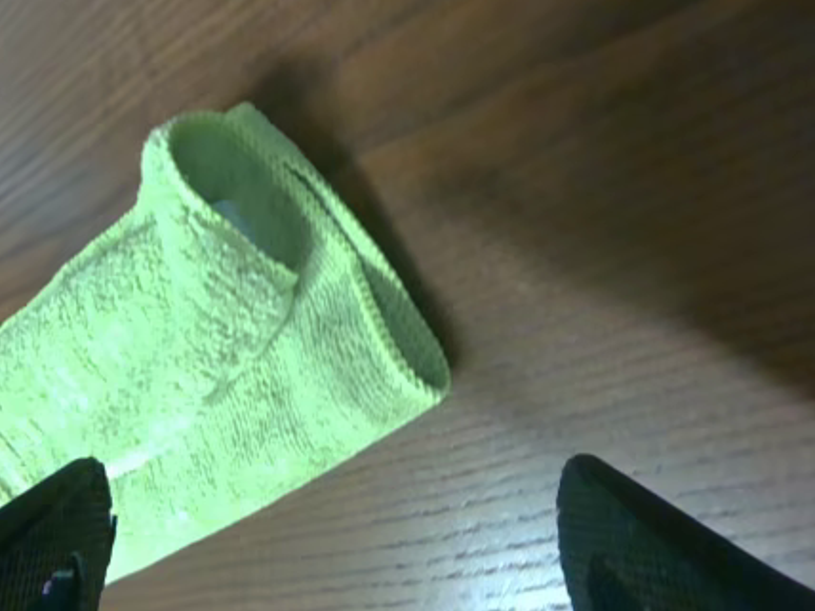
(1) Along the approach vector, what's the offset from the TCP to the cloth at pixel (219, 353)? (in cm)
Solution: 7.1 centimetres
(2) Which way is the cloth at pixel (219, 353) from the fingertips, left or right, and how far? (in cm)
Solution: Left 2.9 centimetres
